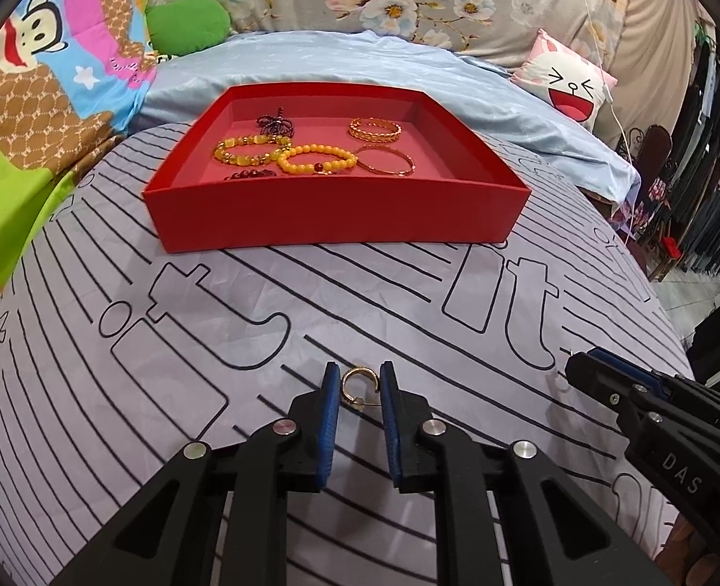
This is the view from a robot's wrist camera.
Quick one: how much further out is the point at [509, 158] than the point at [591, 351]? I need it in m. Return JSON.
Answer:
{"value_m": 0.196}
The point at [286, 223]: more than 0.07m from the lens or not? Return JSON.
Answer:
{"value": true}
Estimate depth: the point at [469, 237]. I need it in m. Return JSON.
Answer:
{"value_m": 0.195}
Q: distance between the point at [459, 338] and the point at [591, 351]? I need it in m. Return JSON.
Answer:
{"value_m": 0.083}
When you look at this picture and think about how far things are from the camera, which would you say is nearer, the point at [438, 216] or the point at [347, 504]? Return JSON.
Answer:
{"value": "point at [347, 504]"}
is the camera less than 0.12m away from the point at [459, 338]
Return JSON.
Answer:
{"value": false}
